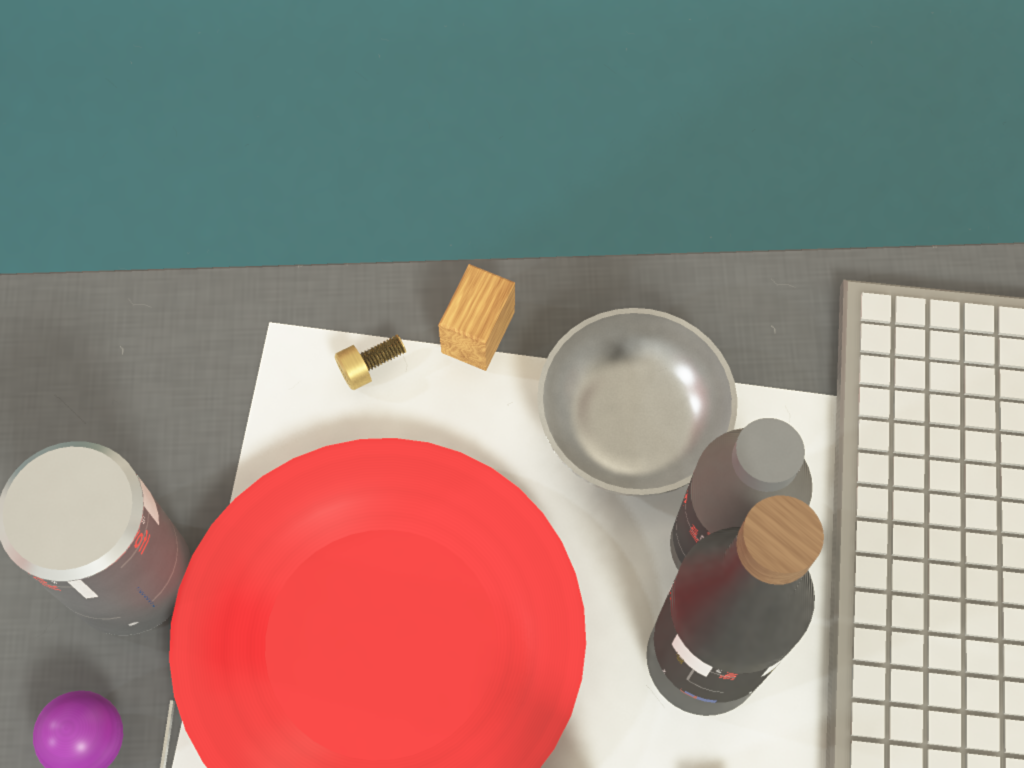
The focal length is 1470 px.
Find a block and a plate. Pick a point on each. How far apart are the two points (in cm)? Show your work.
Block: at (477, 317), depth ~ 78.8 cm
Plate: at (378, 618), depth ~ 76.5 cm
Difference in the image plane ~ 16.5 cm
Depth difference = 78.8 - 76.5 = 2.3 cm
Distance = sqrt(difference in the image plane**2 + depth difference**2) = sqrt(16.5**2 + 2.3**2) = 16.7 cm
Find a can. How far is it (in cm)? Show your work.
Pixel: (94, 537)
Edge pixels: (46, 589), (146, 489)
Size in the image = sqrt((146 - 46)**2 + (589 - 489)**2) = 141 px
Actual size ~ 6.3 cm
Distance = focal length * actual size / size in the image = 1470 * 6.3 / 141 = 65.7 cm
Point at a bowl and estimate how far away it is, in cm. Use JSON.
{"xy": [635, 400], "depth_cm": 81.1}
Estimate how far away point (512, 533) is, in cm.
77.0
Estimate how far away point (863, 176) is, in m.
1.693
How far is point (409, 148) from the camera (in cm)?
170.2
